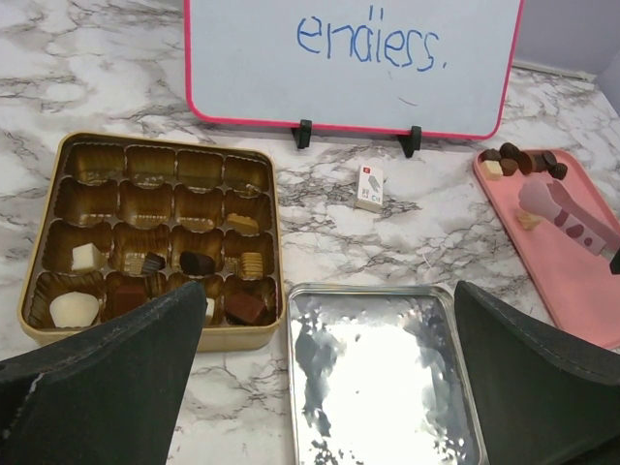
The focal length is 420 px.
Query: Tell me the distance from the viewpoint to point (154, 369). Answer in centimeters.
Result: From where the picture was taken, point (154, 369) is about 11.2cm away.
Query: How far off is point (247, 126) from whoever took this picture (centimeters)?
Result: The camera is separated from point (247, 126) by 51.0cm.
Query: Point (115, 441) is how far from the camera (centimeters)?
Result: In camera coordinates, point (115, 441) has a depth of 9.4cm.
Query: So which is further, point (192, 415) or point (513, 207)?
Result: Between point (192, 415) and point (513, 207), the greater distance from the camera belongs to point (513, 207).
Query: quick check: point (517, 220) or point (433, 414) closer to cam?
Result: Out of point (517, 220) and point (433, 414), closest to the camera is point (433, 414).
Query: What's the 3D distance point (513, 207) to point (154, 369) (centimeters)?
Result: A straight line from point (513, 207) to point (154, 369) would be 55.6cm long.
